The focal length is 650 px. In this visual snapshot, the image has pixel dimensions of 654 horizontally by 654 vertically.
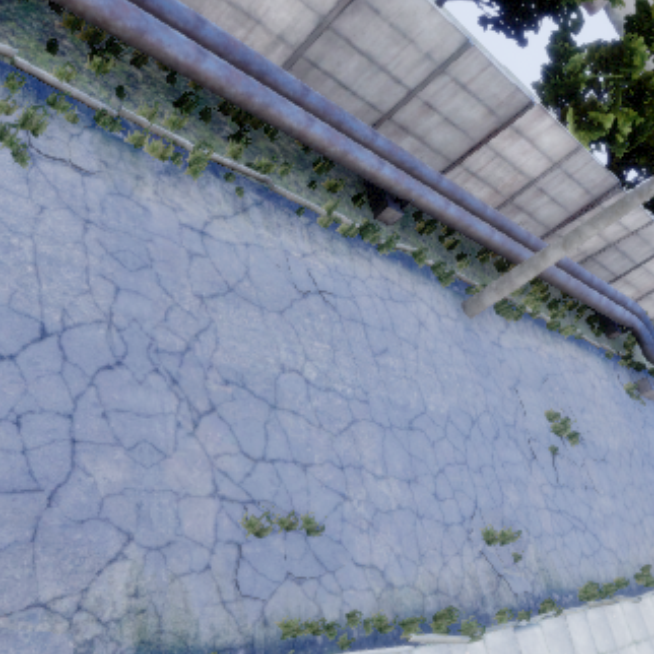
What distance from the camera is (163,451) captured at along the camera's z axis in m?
8.96

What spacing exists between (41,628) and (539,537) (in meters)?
10.4

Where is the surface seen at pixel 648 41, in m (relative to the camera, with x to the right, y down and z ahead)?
(10.38, -9.17, 20.23)

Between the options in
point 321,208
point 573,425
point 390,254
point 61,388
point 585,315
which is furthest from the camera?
point 585,315

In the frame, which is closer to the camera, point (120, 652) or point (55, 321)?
point (120, 652)

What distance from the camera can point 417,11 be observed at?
14972 millimetres

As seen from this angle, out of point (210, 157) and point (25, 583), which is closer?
point (25, 583)

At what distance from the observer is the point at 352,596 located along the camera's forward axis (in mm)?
9612

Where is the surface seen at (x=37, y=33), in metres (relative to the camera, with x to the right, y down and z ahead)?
(-4.36, -4.53, 11.70)

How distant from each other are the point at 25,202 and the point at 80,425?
327cm

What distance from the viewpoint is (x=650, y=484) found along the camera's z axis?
65.3ft

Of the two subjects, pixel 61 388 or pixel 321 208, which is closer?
pixel 61 388

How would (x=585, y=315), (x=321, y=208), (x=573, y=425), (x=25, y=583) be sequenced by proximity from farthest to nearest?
(x=585, y=315)
(x=573, y=425)
(x=321, y=208)
(x=25, y=583)

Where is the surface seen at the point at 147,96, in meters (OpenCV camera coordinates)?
(-3.02, -4.01, 12.72)

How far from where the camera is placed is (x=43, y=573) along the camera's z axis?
7.27 metres

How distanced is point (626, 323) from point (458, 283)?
393 inches

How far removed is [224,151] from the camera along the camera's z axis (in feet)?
44.0

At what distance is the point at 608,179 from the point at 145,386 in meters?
17.6

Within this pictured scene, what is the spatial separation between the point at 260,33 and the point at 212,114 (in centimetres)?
274

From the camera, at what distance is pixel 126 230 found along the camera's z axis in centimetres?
1067

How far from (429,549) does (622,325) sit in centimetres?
1660

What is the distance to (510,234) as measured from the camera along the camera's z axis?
753 inches

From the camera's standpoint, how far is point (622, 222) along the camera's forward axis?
2281cm
